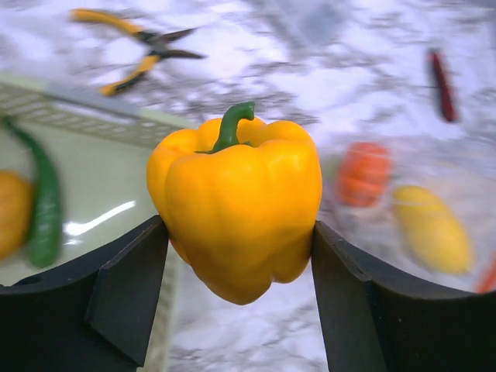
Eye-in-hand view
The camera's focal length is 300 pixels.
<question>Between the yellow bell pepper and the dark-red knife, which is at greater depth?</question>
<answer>dark-red knife</answer>
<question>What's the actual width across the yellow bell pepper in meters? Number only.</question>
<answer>0.071</answer>
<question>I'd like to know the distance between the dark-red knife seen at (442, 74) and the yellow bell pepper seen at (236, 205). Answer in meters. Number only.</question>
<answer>0.670</answer>
